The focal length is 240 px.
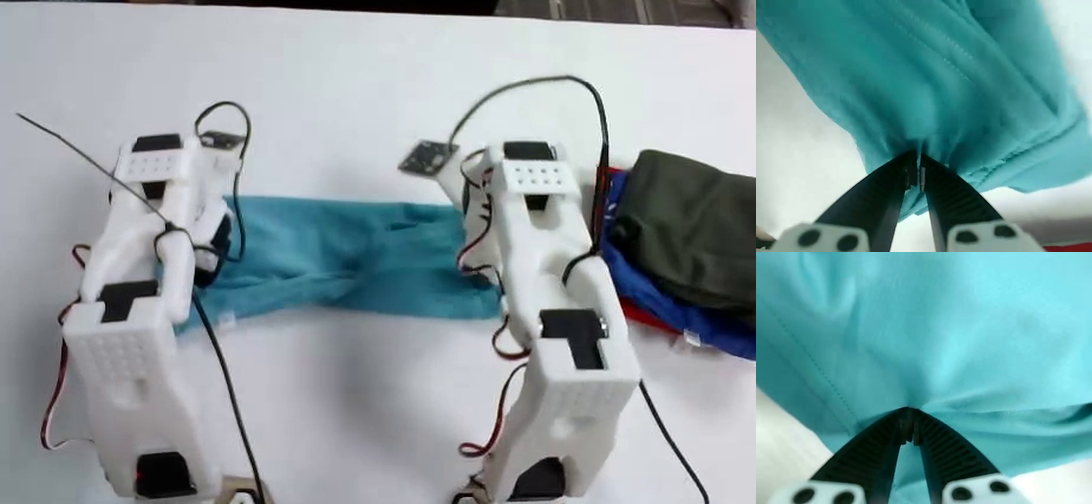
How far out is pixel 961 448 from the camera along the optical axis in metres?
0.095

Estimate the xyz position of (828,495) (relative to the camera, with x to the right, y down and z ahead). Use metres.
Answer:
(-0.026, 0.035, 0.071)

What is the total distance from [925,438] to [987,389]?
0.051m

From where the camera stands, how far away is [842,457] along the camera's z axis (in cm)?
9.0

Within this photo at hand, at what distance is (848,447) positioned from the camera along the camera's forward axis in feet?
0.311

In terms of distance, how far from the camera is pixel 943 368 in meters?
0.123

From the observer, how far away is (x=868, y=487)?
0.258ft

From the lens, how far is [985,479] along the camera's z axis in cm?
7.8

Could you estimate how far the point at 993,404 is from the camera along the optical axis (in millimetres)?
139

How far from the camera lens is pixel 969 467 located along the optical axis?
0.086 meters

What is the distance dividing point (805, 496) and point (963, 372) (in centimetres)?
8.8

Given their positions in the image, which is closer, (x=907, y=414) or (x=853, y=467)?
(x=853, y=467)

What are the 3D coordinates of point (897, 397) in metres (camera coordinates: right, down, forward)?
(-0.012, 0.013, 0.134)

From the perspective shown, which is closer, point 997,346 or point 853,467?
point 853,467

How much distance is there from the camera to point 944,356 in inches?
4.71

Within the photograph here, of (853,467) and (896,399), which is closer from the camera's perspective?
(853,467)

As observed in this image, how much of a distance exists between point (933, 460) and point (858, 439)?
0.033 m

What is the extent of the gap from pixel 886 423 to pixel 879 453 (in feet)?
0.064

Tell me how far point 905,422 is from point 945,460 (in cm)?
3.4

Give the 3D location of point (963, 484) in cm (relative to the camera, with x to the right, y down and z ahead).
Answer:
(1.4, 3.4, 7.6)

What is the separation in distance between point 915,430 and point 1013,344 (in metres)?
0.065
